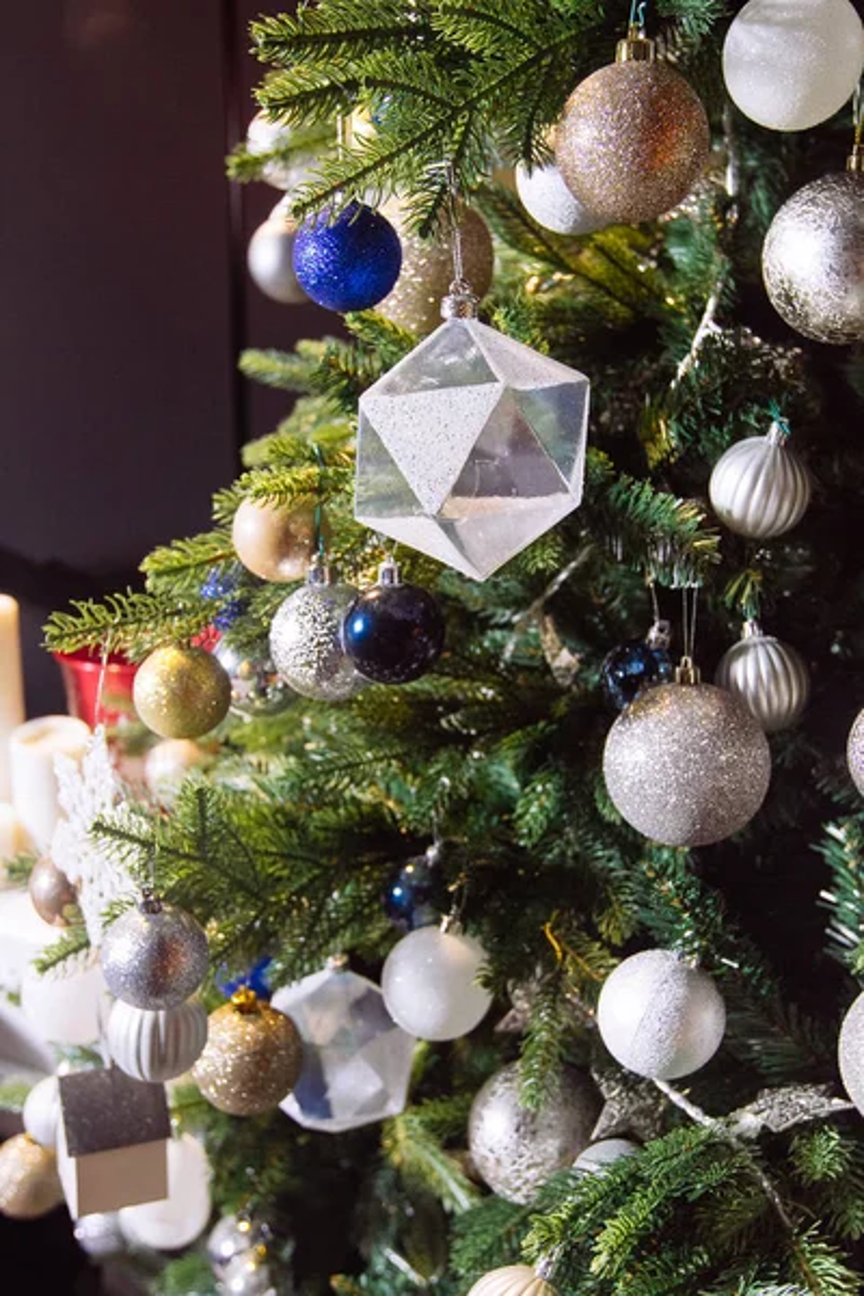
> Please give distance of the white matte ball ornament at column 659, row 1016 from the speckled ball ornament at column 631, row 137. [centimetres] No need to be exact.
42
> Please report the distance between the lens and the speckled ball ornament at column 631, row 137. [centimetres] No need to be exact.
94
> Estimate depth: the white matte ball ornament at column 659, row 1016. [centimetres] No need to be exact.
105
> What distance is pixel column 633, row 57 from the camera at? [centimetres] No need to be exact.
97
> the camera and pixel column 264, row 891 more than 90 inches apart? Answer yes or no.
no
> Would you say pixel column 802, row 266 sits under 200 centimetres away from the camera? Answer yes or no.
yes
